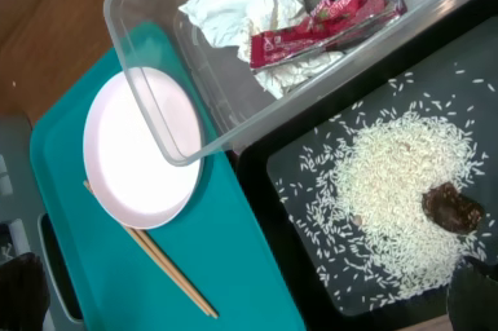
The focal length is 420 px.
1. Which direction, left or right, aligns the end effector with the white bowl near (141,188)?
left
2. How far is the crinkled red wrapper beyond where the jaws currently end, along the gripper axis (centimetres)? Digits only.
28.9
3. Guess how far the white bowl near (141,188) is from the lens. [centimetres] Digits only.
50.6
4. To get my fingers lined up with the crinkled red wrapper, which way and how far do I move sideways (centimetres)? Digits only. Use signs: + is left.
-9.4
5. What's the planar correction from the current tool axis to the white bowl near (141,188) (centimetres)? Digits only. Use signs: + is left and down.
[12.8, 20.9]
